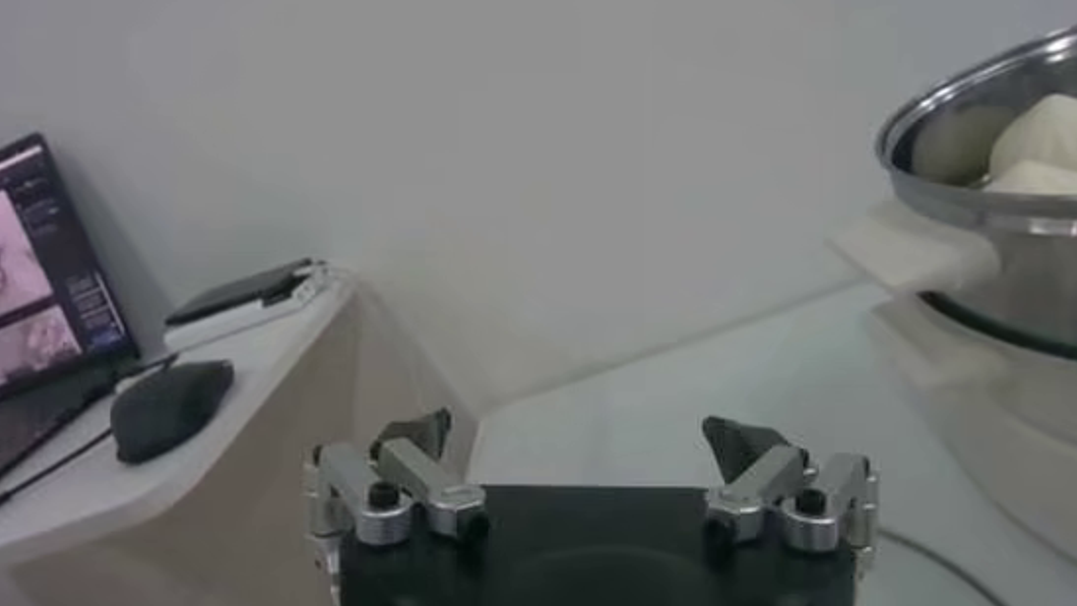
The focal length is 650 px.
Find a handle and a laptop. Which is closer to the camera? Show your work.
Handle: at (920, 254), depth ~ 29.8 cm
Laptop: at (28, 345), depth ~ 68.6 cm
Depths: 29.8 < 68.6
Closer: handle
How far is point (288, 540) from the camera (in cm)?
83.2
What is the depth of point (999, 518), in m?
0.375
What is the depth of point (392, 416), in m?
0.755
